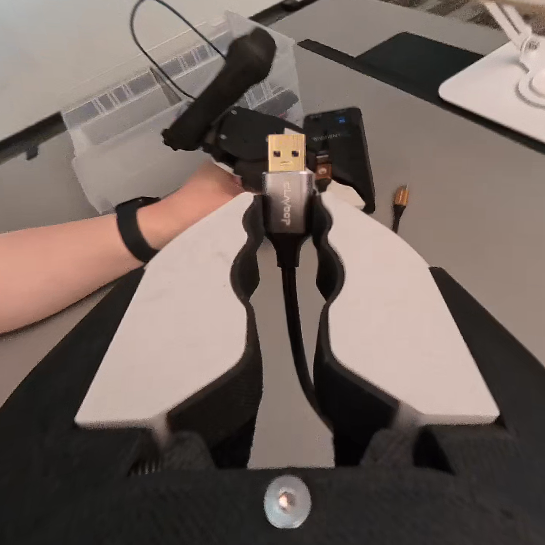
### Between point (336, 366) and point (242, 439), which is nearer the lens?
Point (336, 366)

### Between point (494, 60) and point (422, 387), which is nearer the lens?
Point (422, 387)

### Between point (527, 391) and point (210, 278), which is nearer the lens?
Point (527, 391)

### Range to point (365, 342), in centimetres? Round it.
8 cm

